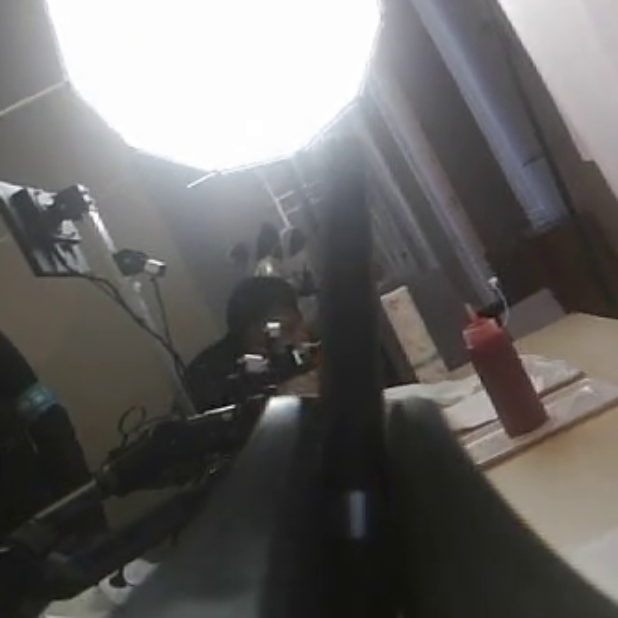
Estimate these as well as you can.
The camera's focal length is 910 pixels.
To fit around the red bottle at x=494, y=357, the fingers should spread 7 cm.
The estimate for the length of the red bottle at x=494, y=357 is 18 cm.
